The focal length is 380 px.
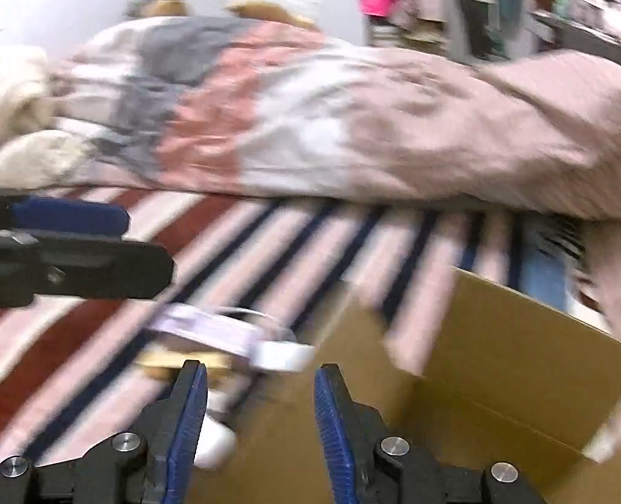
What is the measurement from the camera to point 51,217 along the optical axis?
160 millimetres

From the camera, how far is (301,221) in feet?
1.67

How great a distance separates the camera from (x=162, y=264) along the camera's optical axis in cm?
12.1

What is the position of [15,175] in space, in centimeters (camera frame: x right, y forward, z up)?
(-57.2, 56.7, 16.6)

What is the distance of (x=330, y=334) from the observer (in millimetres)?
165

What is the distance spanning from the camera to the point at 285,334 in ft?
1.19

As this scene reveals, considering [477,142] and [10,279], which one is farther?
[477,142]

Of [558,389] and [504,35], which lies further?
[504,35]

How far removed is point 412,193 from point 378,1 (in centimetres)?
226.3

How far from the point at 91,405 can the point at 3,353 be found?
0.16m

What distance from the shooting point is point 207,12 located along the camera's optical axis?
269.0 centimetres

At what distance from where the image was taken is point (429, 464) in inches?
2.72

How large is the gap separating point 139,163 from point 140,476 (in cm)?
61.8

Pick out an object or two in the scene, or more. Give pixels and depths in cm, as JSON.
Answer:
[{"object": "white charger", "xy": [284, 354], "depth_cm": 33.1}, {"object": "open cardboard box", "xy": [520, 399], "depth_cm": 17.5}]

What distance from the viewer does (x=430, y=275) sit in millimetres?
422

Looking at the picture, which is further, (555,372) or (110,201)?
(110,201)

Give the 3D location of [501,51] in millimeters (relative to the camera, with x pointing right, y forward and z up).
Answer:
(1306, 2016, 1326)

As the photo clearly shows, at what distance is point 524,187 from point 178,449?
0.49m
